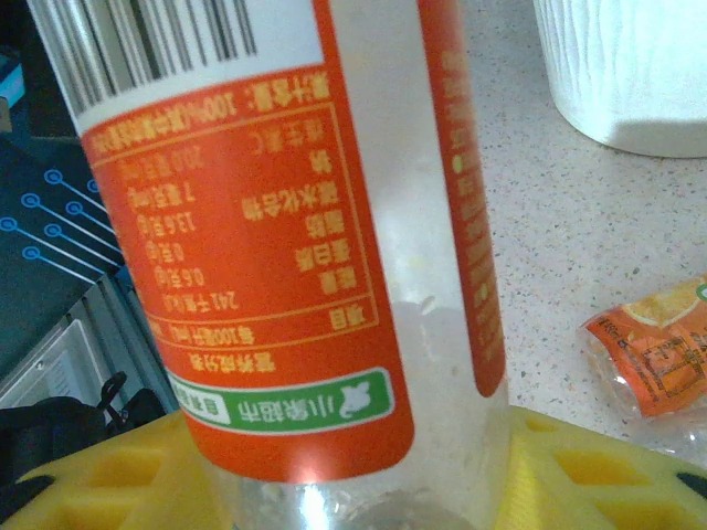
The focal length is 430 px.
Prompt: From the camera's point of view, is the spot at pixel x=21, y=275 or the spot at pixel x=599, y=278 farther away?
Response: spot at pixel x=21, y=275

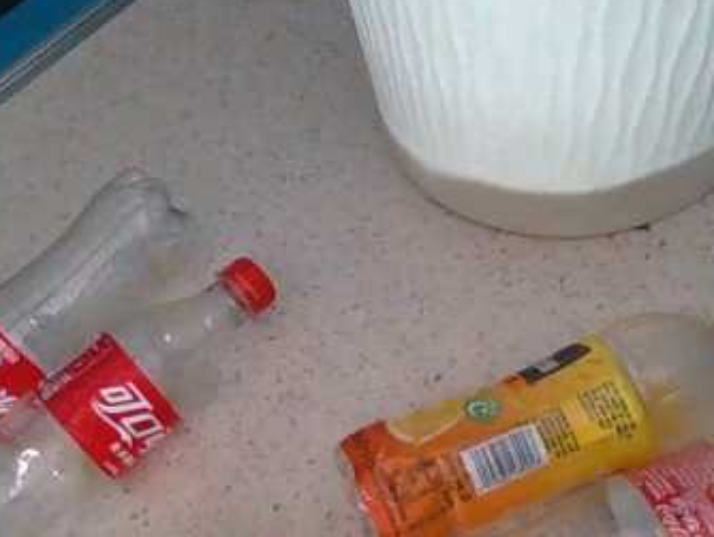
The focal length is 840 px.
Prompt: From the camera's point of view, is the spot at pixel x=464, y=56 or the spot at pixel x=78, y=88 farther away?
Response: spot at pixel x=78, y=88

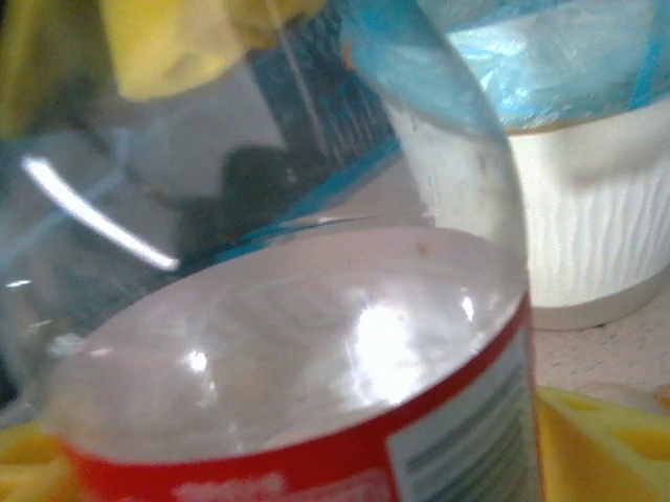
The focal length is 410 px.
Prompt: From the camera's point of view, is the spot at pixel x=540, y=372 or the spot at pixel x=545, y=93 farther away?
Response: spot at pixel x=540, y=372

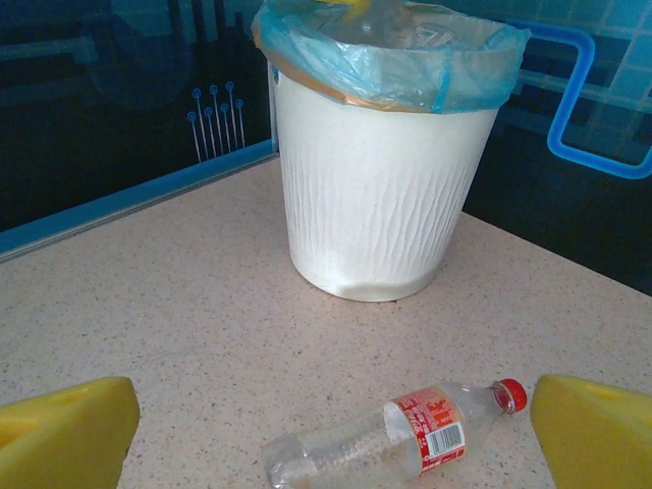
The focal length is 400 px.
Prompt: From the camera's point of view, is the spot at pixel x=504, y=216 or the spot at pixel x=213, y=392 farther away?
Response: spot at pixel x=504, y=216

